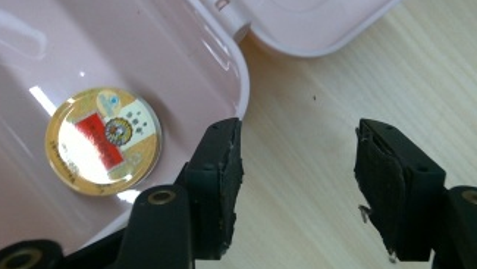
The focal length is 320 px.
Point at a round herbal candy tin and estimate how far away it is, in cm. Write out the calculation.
Position in the image: (103, 130)
Edges: (46, 141), (160, 141)
Apparent size = 160 − 46 = 114 px
Actual size ≈ 7.1 cm
Depth = focal length × actual size ÷ apparent size = 320 × 7.1 ÷ 114 = 19.9 cm
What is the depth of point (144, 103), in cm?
21.0
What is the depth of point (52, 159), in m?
0.199
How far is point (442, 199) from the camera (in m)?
0.069
